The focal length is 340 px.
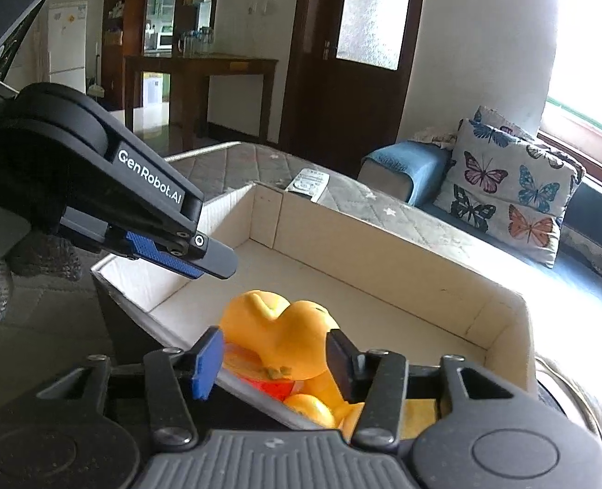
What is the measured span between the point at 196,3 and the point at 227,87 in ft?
3.567

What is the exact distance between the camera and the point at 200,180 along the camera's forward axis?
0.484 m

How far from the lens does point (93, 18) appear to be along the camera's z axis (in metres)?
3.071

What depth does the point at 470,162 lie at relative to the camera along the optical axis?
1374 mm

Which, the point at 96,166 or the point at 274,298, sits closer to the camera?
the point at 96,166

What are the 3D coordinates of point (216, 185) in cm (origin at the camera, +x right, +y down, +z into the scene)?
(-11.9, -8.4, 47.6)

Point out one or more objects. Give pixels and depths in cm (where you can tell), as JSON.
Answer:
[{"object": "dark wooden table", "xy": [200, 80]}, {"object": "shallow cream cardboard box", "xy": [367, 233], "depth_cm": 29.9}, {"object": "yellow rubber duck toy", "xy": [288, 340], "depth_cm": 18.1}, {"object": "white remote control", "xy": [309, 182], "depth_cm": 49.8}]

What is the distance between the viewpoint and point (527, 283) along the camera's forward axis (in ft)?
1.309

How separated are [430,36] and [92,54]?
3998 millimetres

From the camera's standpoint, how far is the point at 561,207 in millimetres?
1191

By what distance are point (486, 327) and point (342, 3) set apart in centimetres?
247.6

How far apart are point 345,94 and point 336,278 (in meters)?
2.154

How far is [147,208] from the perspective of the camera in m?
0.111

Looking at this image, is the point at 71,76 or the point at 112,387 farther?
the point at 71,76

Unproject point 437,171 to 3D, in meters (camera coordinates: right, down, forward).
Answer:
(0.596, -0.317, 1.390)

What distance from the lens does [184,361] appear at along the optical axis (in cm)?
9.1

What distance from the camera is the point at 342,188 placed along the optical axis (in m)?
0.536

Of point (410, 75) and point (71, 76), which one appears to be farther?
point (71, 76)
